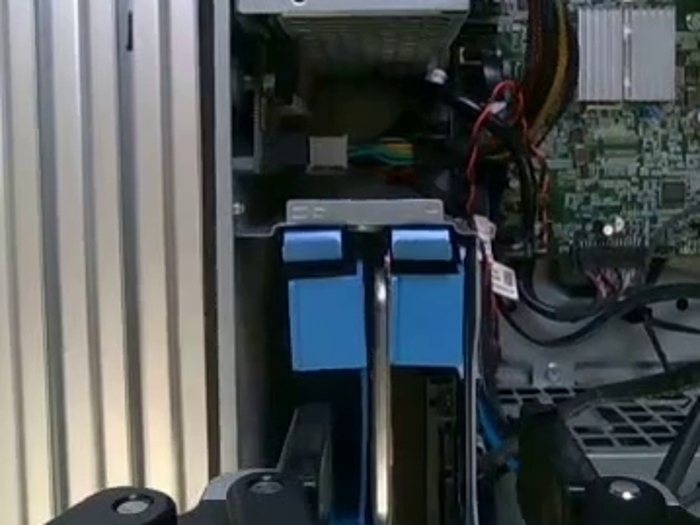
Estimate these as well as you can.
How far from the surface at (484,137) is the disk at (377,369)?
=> Estimated: 0.114 metres.
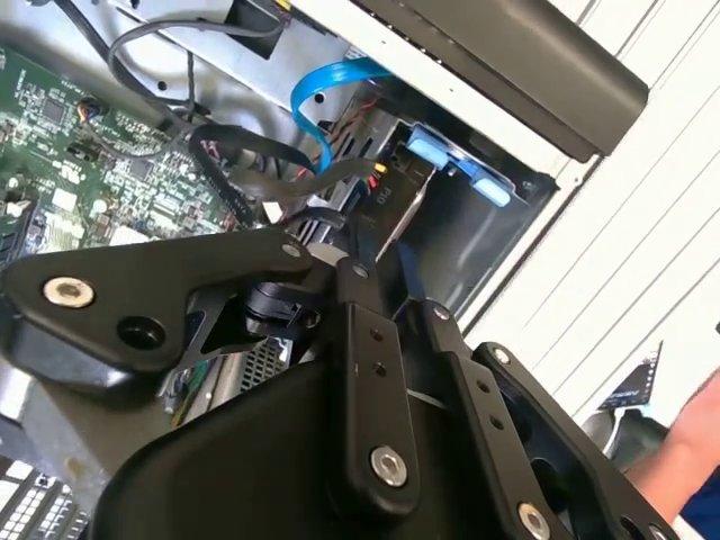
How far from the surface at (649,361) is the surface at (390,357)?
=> Estimated: 0.595 metres.
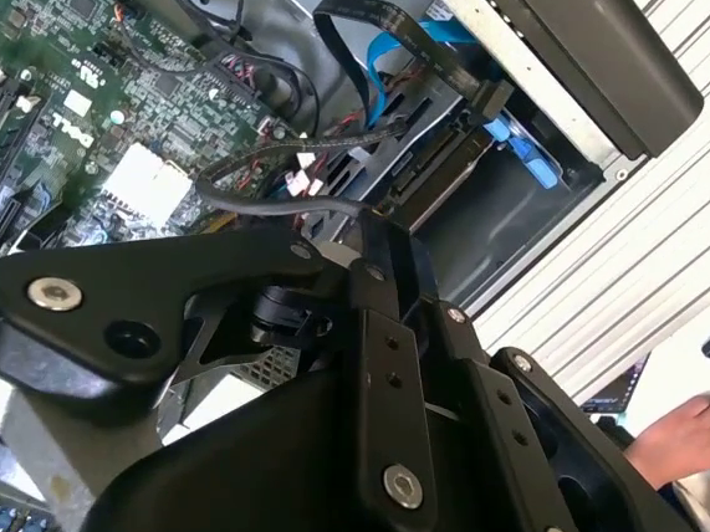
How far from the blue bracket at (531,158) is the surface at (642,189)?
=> Estimated: 0.237 metres.
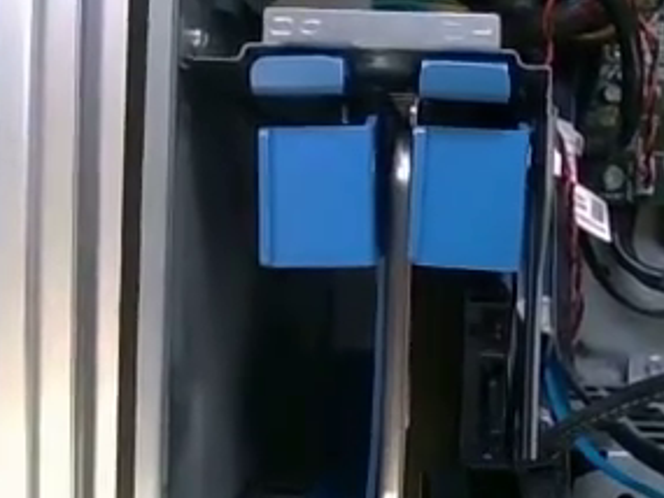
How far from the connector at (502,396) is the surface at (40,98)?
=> Estimated: 0.232 metres.
